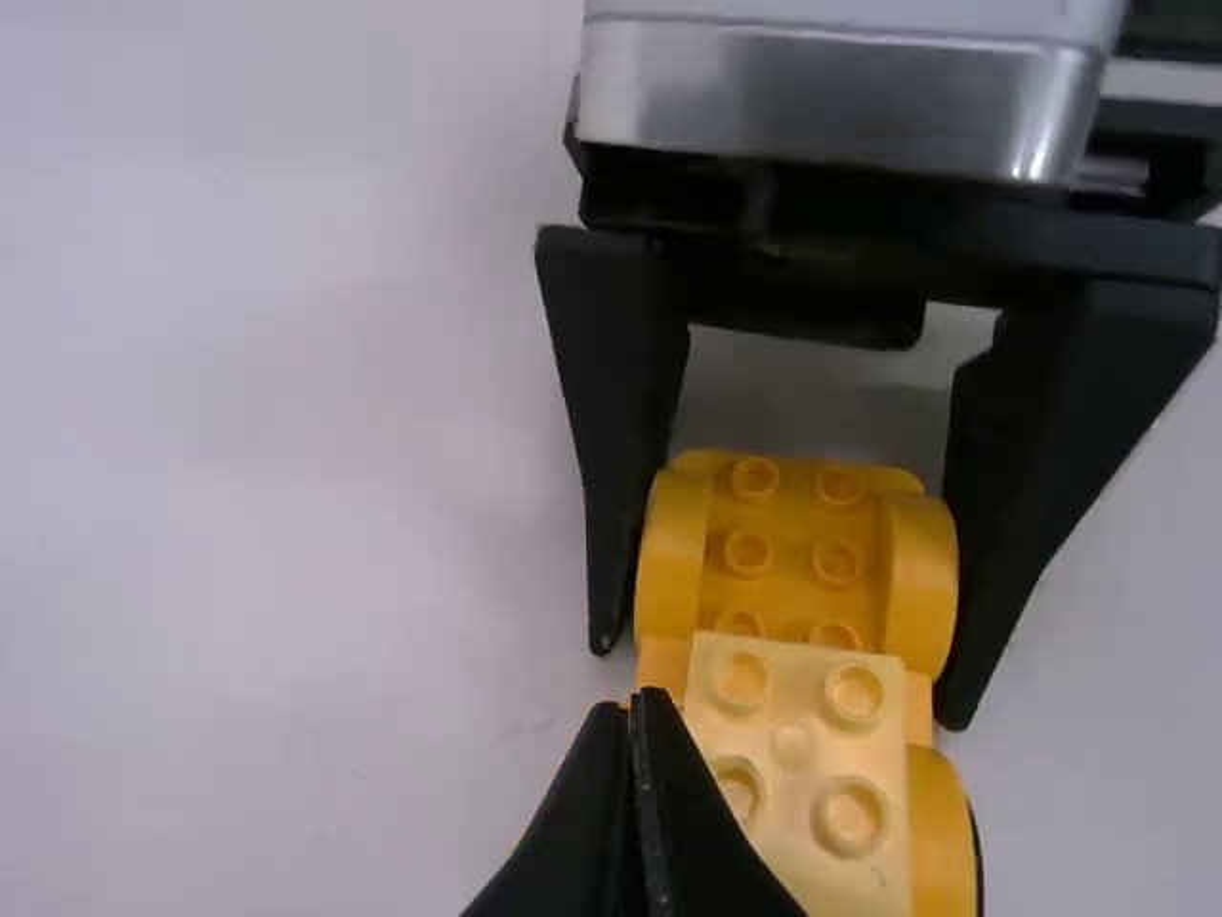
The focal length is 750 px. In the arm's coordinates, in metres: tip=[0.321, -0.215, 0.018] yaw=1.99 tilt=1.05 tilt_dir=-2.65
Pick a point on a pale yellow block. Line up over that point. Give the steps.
Pale yellow block: at (802, 755)
Spot straight below the gripper: (668, 807)
Offset right in the image ~ 0.023 m
Offset up in the image ~ 0.000 m
Image right, in the arm's axes = (cos(yaw), sin(yaw)) = (cos(1.99), sin(1.99)) = (-0.407, 0.913)
Image up, in the arm's axes = (-sin(yaw), cos(yaw)) = (-0.913, -0.407)
Move = offset right * image right + offset up * image up = 0.023 * (-0.407, 0.913) + 0.000 * (-0.913, -0.407) = (-0.009, 0.021) m
Target = tip + move = (0.321, -0.215) + (-0.009, 0.021) = (0.312, -0.194) m
Length of the move = sqrt((-0.009)**2 + 0.021**2) = 0.023 m
Lined up to begin with (within 0.02 m)? 0.023 >= 0.02, so no
